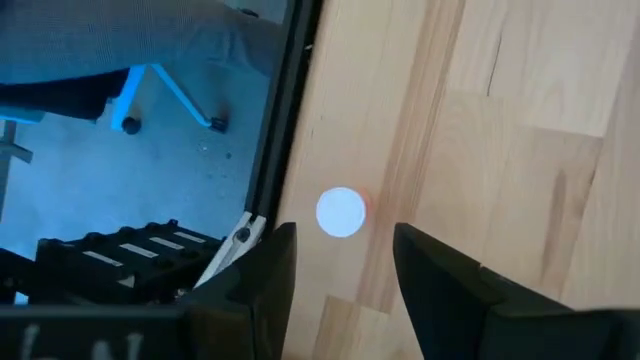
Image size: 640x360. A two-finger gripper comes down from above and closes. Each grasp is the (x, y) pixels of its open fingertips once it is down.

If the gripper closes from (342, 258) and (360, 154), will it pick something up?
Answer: Yes

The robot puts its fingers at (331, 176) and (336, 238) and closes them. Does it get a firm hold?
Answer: Yes

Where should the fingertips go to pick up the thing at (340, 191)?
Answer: [[335, 171], [369, 243]]

